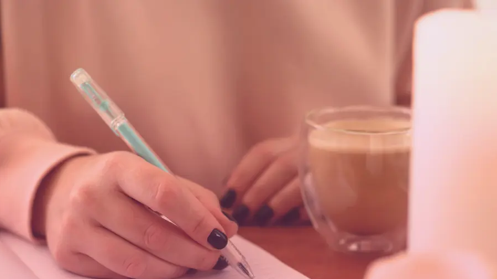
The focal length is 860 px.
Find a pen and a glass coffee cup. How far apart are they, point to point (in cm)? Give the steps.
Pen: at (140, 149), depth ≈ 45.8 cm
Glass coffee cup: at (357, 175), depth ≈ 46.2 cm
Offset across the image ≈ 11.8 cm
Depth offset = 46.2 − 45.8 = 0.4 cm
Distance = √(offset across the image² + depth offset²) = √(11.8² + 0.4²) = 11.8 cm
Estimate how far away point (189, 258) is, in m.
0.427
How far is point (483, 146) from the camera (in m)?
0.296
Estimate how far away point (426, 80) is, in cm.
30.5
